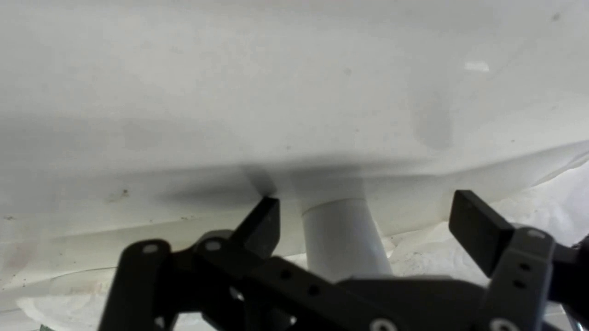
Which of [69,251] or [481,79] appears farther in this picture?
[69,251]

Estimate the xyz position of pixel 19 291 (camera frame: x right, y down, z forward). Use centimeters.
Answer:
(-18.4, 8.3, 22.4)

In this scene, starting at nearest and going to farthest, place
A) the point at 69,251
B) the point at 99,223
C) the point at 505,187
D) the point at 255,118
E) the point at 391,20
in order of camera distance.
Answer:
the point at 391,20, the point at 255,118, the point at 99,223, the point at 69,251, the point at 505,187

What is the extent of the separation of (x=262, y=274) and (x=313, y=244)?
0.073 m

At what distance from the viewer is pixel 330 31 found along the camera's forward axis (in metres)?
0.064

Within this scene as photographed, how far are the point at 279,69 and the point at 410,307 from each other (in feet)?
0.217

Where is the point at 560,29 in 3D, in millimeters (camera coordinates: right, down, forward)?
(60, -31, 77)

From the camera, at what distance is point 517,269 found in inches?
3.55

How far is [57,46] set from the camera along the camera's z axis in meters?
0.055

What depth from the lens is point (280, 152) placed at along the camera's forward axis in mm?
108

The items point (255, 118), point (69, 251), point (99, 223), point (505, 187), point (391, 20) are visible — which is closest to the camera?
point (391, 20)

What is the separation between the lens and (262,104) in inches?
3.21

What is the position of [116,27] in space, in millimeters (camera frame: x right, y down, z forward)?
(-29, -22, 54)

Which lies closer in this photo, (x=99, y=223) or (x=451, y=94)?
(x=451, y=94)

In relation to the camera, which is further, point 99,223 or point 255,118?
point 99,223

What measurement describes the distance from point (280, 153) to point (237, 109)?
0.098 feet

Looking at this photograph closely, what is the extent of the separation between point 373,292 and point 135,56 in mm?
79

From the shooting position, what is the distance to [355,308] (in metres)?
0.073

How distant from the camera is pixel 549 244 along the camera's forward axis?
0.362 feet

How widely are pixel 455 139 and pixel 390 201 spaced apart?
0.071m

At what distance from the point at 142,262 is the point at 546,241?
12.8cm

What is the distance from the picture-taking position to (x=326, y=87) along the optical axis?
0.080 metres

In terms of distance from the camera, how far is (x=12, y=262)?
6.30 inches
